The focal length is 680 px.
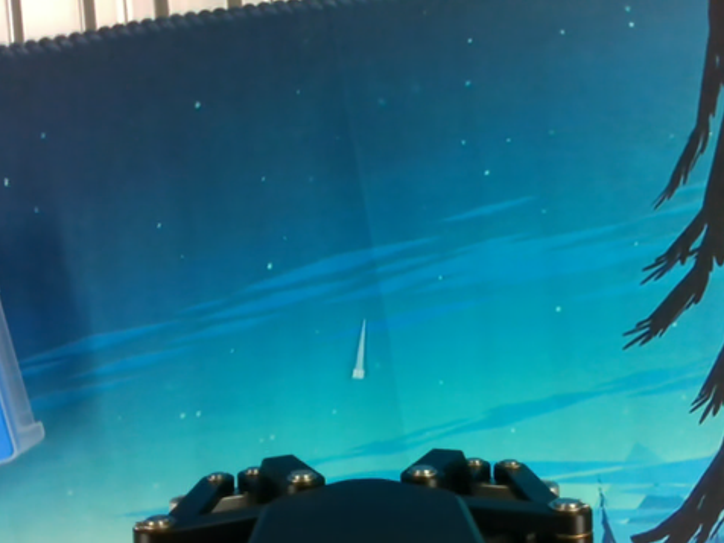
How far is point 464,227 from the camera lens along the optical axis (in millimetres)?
378

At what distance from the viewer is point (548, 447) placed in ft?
1.238

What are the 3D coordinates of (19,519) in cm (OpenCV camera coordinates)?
(-18.7, 13.5, 37.7)

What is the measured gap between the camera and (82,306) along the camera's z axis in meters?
0.378

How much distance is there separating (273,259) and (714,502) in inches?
10.95

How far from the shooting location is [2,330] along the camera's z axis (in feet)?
1.205

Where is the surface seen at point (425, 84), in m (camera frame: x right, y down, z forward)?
(0.035, -0.103, 0.379)

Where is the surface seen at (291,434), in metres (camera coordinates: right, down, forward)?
(-0.039, 0.090, 0.377)

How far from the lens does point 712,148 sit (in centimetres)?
37.8

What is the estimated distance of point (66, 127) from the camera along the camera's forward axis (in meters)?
0.379

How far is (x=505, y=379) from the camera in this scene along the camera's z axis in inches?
14.86

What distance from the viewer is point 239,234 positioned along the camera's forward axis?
0.378m

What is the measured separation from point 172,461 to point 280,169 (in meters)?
0.171

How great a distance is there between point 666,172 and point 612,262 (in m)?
0.058

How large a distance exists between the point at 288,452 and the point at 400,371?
0.249ft

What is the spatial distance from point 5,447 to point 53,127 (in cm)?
17.0

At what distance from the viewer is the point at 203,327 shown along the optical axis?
37.8 centimetres

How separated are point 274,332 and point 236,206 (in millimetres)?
72
